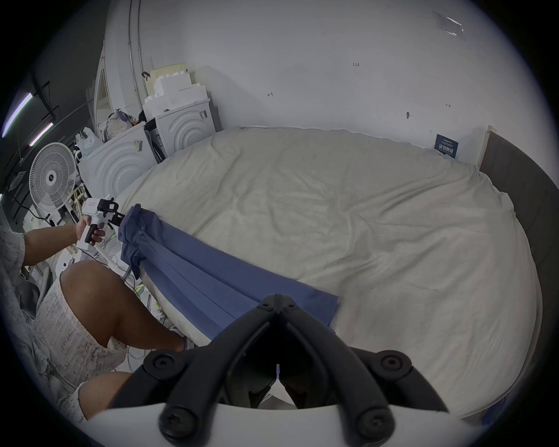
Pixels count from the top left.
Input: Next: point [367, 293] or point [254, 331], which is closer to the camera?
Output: point [254, 331]
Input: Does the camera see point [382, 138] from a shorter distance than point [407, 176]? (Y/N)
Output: N
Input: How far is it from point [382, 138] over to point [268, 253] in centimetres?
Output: 92.4 centimeters
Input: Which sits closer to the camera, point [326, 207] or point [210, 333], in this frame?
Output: point [210, 333]
